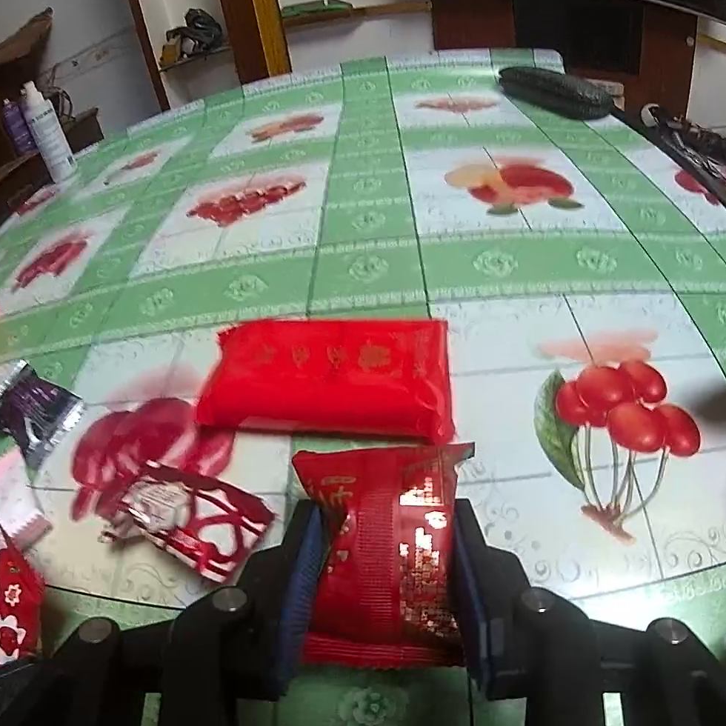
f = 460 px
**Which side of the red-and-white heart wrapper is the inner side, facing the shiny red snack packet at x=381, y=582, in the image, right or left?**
Right

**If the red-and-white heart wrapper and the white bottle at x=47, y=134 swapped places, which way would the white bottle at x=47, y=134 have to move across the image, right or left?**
Right

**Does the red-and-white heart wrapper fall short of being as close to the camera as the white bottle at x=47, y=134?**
No

